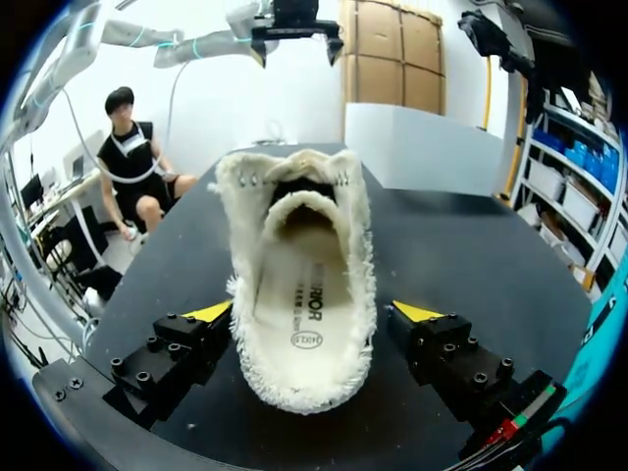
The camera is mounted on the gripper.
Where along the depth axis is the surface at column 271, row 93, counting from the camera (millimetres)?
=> Approx. 1209 mm.
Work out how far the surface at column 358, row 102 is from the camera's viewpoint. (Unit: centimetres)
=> Approx. 116 cm.
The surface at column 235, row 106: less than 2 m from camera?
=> Yes.
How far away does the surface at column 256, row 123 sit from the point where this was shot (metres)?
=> Approx. 1.33 m.
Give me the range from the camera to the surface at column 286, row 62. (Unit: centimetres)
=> Approx. 107 cm.
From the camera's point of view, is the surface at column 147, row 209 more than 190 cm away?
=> No.
